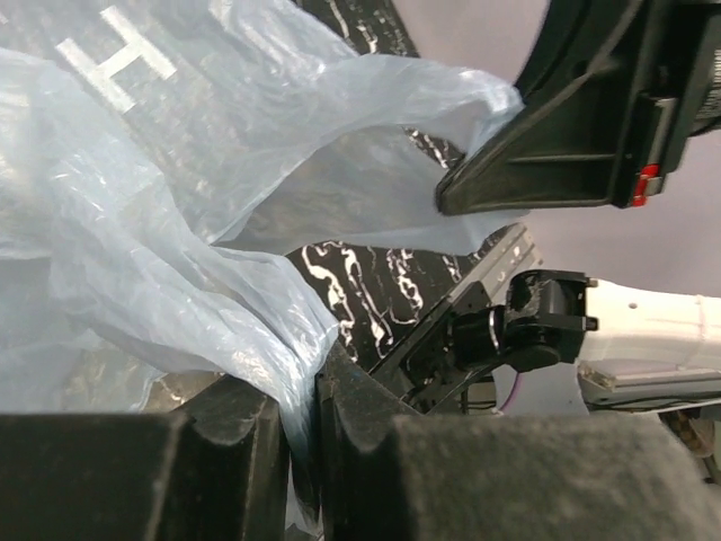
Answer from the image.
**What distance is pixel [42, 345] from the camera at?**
Estimated at 0.245 m.

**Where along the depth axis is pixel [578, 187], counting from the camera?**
Pixel [578, 187] sits about 0.246 m away.

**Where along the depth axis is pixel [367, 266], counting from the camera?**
Around 0.501 m.

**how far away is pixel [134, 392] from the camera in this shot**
Close to 0.277 m.

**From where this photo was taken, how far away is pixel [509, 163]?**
Around 0.234 m.

